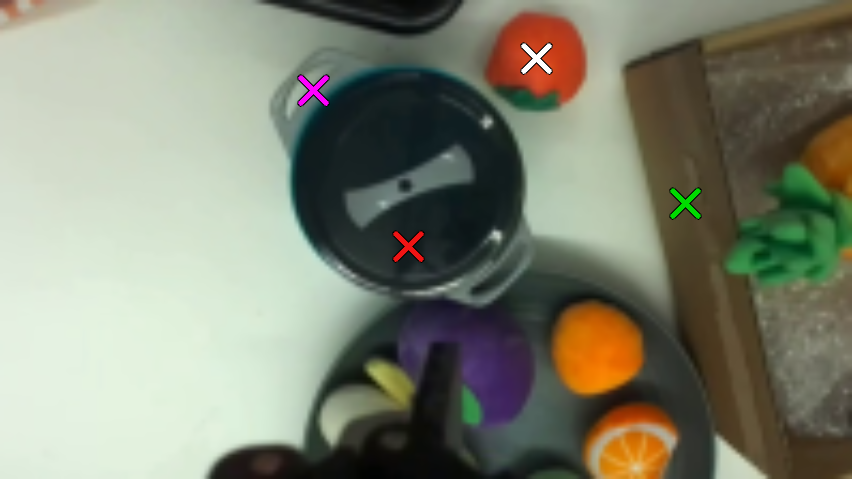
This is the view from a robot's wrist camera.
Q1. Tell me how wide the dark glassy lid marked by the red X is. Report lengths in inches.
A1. It's about 4.5 inches across.

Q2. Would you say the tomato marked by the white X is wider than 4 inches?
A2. No

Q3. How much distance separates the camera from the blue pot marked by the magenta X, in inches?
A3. About 13.9 inches.

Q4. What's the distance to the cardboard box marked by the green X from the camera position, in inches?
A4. Around 15.4 inches.

